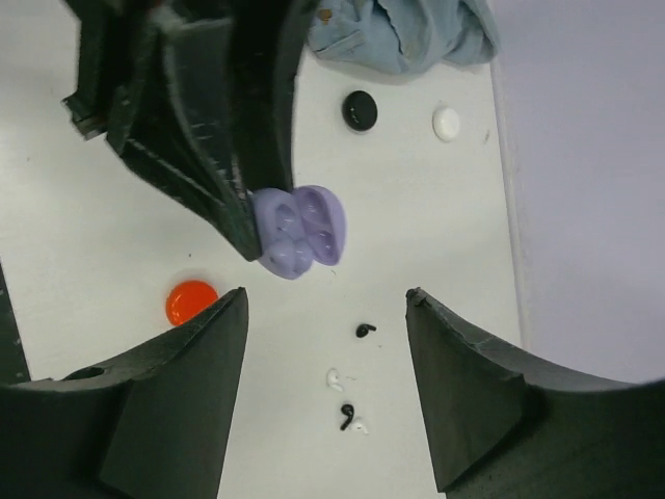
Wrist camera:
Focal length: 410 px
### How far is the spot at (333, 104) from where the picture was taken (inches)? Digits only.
19.3

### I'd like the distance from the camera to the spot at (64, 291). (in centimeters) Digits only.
33.1

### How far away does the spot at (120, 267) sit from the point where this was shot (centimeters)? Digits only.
35.4

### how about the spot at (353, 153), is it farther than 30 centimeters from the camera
Yep.

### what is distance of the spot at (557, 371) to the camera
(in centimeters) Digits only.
7.6

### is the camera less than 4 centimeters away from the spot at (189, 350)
Nope.

